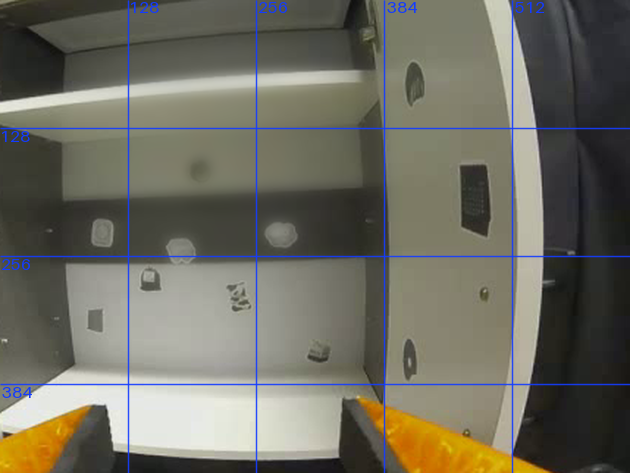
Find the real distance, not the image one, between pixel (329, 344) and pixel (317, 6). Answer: 55.5cm.
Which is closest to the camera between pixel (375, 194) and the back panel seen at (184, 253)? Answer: Pixel (375, 194).
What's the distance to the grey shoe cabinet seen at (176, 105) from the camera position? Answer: 45.1cm.
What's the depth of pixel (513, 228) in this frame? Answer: 17.4cm.
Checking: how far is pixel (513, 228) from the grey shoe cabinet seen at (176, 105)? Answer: 39.5cm.
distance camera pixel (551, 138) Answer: 78.1cm.
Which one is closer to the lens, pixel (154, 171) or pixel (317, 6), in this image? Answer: Pixel (317, 6).
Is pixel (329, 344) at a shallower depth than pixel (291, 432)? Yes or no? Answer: No.
